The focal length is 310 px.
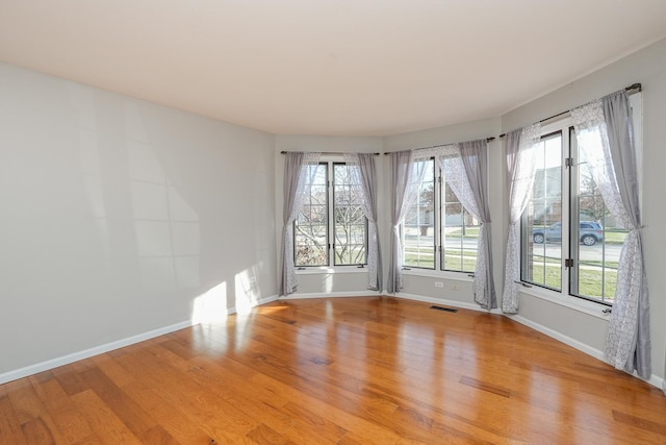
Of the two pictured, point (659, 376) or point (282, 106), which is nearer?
point (659, 376)

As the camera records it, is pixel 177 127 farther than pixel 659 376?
Yes

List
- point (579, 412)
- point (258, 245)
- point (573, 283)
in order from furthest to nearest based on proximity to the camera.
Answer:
point (258, 245) > point (573, 283) > point (579, 412)

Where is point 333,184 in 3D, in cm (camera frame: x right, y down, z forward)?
(1, -63, 523)

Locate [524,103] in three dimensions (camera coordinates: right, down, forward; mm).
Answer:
(2321, -1434, 3752)

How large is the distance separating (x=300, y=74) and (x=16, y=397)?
3.51m

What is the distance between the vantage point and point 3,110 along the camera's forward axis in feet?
8.49

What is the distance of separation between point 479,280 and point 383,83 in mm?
2947

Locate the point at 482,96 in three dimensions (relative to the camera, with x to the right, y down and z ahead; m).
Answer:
(1.69, -1.43, 3.52)

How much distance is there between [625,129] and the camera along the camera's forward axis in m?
2.60

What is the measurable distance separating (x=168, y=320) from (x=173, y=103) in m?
2.54

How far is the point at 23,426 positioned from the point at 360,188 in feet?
14.6

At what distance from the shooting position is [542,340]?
338 centimetres

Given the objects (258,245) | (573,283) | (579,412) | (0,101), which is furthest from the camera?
(258,245)

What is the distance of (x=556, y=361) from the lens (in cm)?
290

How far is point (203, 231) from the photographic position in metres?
4.05

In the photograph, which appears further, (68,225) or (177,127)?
(177,127)

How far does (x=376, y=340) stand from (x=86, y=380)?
2.68 m

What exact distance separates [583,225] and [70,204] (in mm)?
5049

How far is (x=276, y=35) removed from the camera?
7.47ft

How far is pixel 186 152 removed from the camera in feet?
12.7

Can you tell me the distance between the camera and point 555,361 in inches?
114

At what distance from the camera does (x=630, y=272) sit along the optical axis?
2.57m
